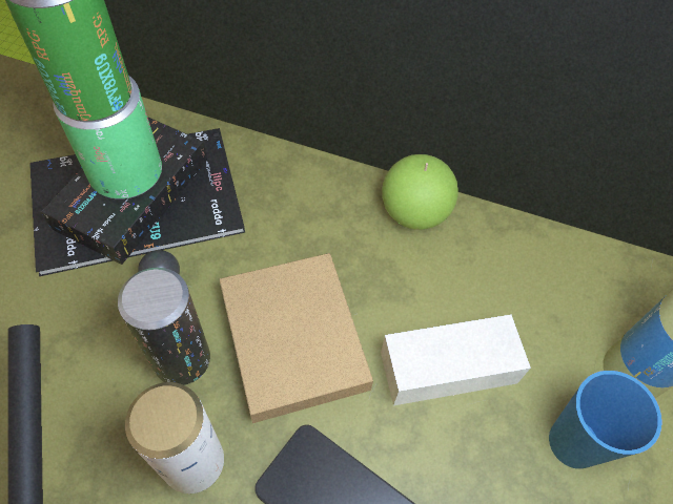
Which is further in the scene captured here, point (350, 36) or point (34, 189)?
point (350, 36)

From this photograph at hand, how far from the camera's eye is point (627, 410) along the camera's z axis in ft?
1.714

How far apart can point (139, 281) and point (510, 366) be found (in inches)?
12.77

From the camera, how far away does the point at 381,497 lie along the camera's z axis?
531mm

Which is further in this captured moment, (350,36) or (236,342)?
(350,36)

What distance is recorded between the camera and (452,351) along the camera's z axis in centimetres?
56.6

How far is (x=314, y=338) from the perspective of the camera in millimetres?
583

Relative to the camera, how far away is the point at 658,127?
2.573ft

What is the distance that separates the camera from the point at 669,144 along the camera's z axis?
0.800 m

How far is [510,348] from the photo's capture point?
570 millimetres

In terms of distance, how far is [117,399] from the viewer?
57.4 centimetres

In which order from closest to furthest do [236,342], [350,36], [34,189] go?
[236,342], [34,189], [350,36]

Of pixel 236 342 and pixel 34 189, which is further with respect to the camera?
pixel 34 189

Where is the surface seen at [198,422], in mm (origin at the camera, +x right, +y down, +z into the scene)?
(-95, 117, 434)

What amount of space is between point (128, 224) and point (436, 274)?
0.313 m

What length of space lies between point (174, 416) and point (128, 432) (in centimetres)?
3.1

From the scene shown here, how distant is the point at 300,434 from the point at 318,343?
0.081 metres

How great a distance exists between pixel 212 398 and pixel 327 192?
257 millimetres

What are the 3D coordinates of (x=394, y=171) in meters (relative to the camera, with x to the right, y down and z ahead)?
(0.059, -0.082, 0.643)

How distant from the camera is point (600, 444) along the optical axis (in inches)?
18.64

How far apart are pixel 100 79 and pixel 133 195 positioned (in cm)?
14.8

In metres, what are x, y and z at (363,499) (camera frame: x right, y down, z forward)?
(0.022, 0.208, 0.530)

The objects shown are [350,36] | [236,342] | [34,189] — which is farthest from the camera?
[350,36]
